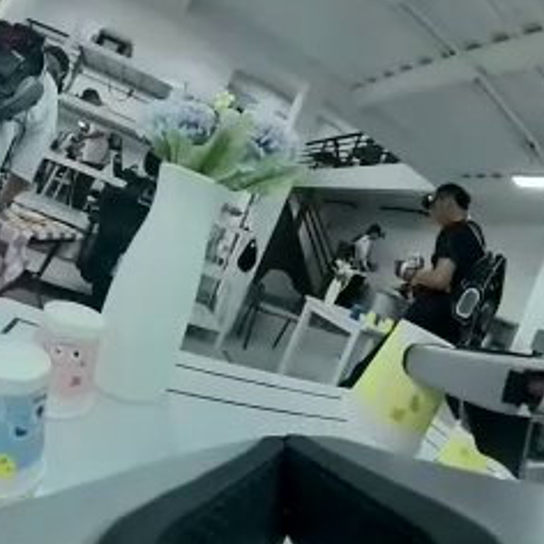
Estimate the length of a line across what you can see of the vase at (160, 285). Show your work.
Real size ≈ 8.3 cm
Edge pixels: (116, 271), (194, 297)
Size in the image = √((194 - 116)² + (297 - 271)²) = 82 px
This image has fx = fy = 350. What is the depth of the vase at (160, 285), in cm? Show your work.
Depth = focal length × real size / size in the image = 350 × 8.3 / 82 = 35.4 cm
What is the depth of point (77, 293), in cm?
241.1
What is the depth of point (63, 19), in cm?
569.1
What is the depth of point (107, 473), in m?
0.224
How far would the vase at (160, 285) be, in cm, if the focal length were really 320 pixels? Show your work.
Depth = focal length × real size / size in the image = 320 × 8.3 / 82 = 32.4 cm
